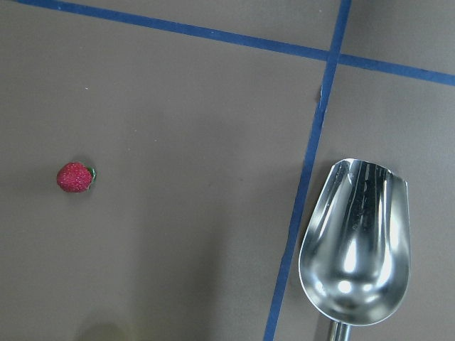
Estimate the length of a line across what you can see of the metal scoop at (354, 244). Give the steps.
True size ≈ 14.9 cm
Endpoints: (354, 159), (354, 325)
Size in the image = 325 - 159 = 166 px
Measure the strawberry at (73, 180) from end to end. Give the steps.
True size ≈ 3.0 cm
Endpoints: (69, 191), (82, 163)
Size in the image = sqrt((82 - 69)^2 + (191 - 163)^2) = 31 px
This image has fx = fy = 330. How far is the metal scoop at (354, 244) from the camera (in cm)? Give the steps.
Depth = focal length * true size / size in the image = 330 * 14.9 / 166 = 29.6 cm
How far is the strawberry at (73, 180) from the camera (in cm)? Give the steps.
Depth = focal length * true size / size in the image = 330 * 3.0 / 31 = 31.9 cm
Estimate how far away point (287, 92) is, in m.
0.326
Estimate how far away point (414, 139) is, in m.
0.318
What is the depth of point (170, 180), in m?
0.339
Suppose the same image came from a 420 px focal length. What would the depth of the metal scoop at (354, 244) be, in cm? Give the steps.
Depth = focal length * true size / size in the image = 420 * 14.9 / 166 = 37.7 cm
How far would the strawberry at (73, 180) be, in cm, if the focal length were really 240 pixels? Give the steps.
Depth = focal length * true size / size in the image = 240 * 3.0 / 31 = 23.2 cm
